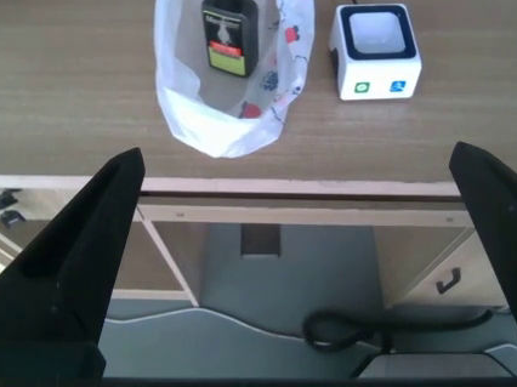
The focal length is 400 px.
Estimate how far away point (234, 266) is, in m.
1.13
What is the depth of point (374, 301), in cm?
107.6
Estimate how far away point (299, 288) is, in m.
1.09
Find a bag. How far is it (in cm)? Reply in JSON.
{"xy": [225, 125], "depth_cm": 38.5}
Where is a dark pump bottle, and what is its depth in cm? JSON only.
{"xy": [229, 10], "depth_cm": 45.2}
